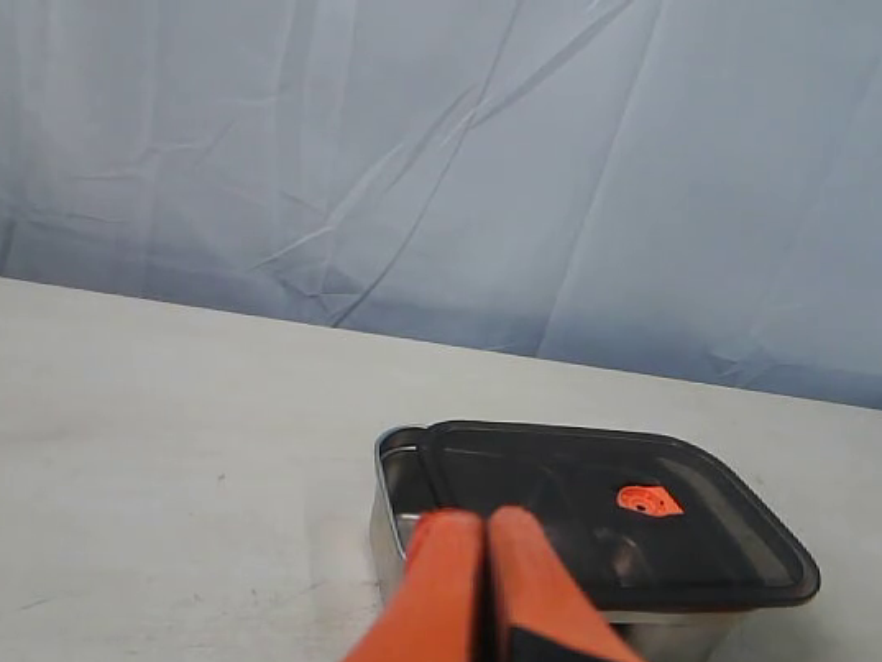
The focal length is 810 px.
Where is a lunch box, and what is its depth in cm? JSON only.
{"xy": [393, 503], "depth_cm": 43.4}
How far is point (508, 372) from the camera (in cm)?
77.4
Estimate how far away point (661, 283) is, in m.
0.881
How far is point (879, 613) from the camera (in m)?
0.591
